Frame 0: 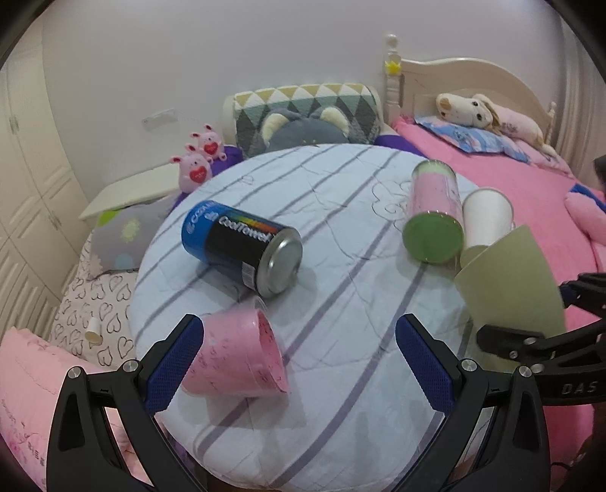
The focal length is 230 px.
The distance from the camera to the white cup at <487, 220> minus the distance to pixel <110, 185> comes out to -102.1 centimeters.
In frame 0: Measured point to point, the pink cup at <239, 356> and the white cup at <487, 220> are 24.4 centimeters apart.
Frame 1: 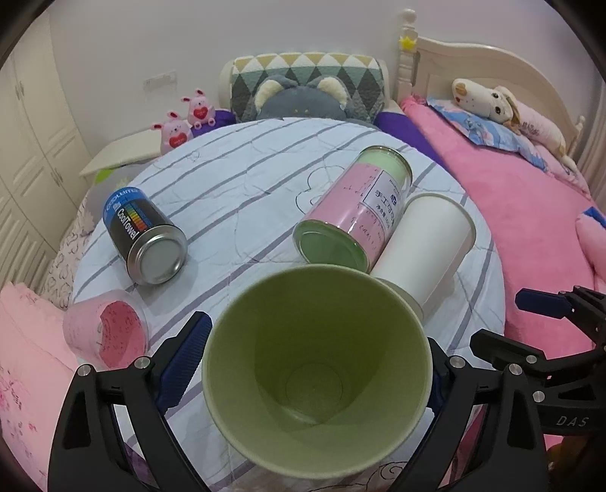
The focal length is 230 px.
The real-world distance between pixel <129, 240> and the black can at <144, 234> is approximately 1.6 centimeters.
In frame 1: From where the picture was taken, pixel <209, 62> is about 82.9 centimeters away.
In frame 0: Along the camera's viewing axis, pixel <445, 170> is 23.6 centimeters out.
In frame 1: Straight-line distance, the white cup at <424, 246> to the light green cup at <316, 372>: 10.8 centimeters.
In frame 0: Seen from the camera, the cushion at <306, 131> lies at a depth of 82.6 centimeters.
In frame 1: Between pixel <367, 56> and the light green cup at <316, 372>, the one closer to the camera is the light green cup at <316, 372>.
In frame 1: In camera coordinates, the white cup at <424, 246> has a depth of 14.1 centimeters.
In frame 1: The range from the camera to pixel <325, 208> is 16.3 centimeters.
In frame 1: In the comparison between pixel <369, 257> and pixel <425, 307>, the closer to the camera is pixel <425, 307>.
